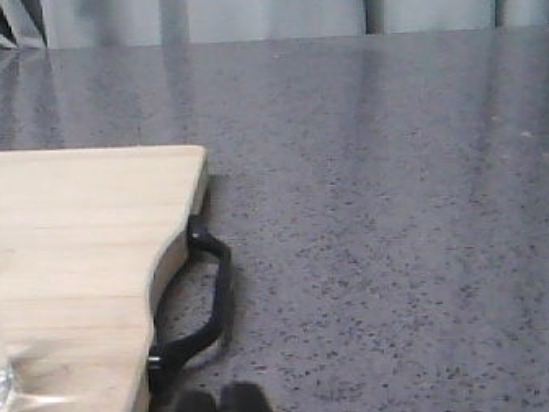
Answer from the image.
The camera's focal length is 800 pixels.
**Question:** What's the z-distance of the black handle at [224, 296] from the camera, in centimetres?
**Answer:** 29.8

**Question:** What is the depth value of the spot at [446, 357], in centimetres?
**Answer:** 27.8

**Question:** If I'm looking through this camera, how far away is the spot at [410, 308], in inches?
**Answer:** 12.1

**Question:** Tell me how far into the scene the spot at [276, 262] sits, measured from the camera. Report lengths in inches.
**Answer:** 13.5

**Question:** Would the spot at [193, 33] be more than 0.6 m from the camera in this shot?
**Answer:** yes

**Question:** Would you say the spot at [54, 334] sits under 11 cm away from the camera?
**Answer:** no

